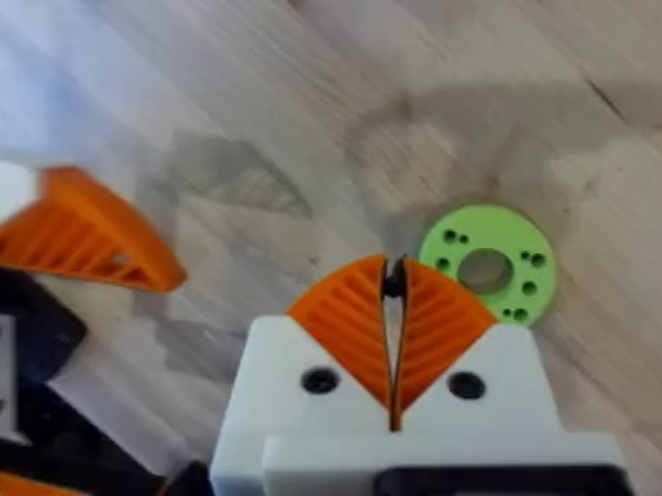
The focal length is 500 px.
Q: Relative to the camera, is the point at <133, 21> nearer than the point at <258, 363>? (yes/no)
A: No
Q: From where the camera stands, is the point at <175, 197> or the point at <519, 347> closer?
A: The point at <519, 347>
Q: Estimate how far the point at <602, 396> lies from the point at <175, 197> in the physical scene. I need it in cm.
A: 33.1 centimetres
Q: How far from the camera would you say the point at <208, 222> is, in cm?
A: 36.9 centimetres
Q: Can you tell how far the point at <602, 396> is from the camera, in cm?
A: 33.9 centimetres
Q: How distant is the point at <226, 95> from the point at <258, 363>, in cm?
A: 25.7 centimetres
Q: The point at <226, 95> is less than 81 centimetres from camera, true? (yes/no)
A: Yes
